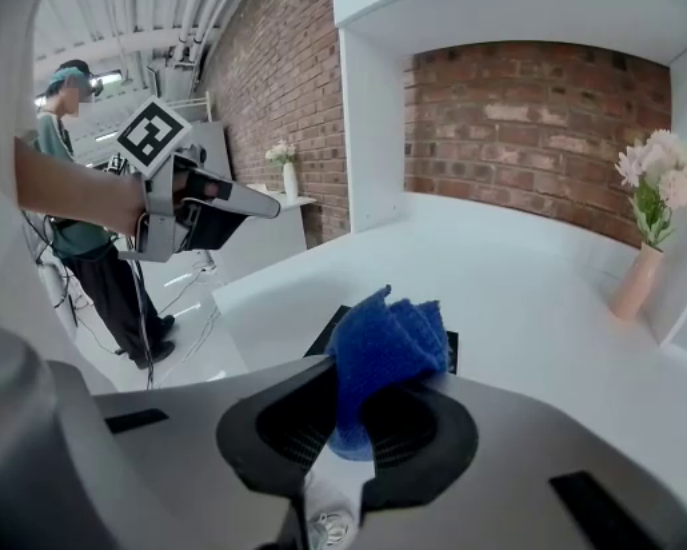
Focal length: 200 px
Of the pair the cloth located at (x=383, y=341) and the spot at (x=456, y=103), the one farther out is the spot at (x=456, y=103).
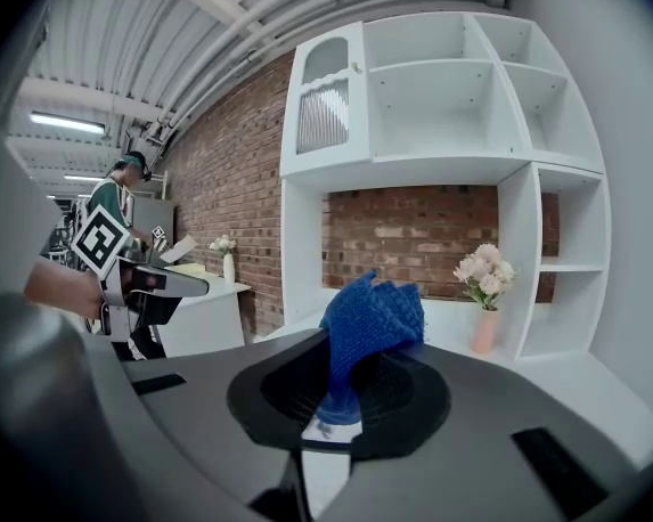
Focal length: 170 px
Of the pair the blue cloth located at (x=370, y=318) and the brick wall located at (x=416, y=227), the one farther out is the brick wall.
